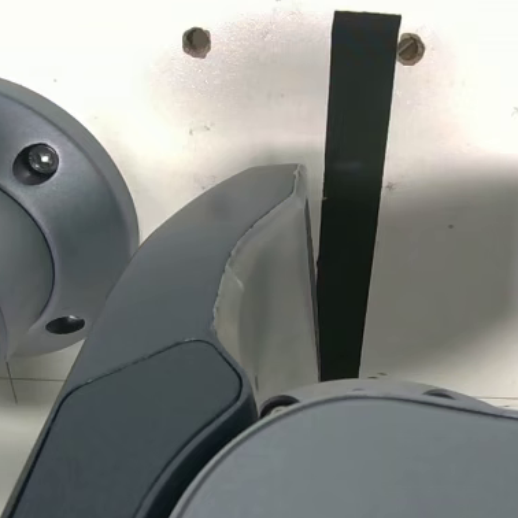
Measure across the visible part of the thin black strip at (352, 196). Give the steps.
True size ≈ 1.9 cm
Edges: (324, 193), (380, 199)
Apparent size = √((380 − 324)² + (199 − 193)²) = 56 px
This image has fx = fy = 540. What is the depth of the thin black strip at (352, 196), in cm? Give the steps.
Depth = focal length × true size ÷ apparent size = 540 × 1.9 ÷ 56 = 18.3 cm
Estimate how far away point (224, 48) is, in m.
0.161
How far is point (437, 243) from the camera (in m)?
0.193
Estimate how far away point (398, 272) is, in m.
0.198
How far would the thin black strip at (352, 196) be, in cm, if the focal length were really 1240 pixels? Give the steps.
Depth = focal length × true size ÷ apparent size = 1240 × 1.9 ÷ 56 = 42.1 cm
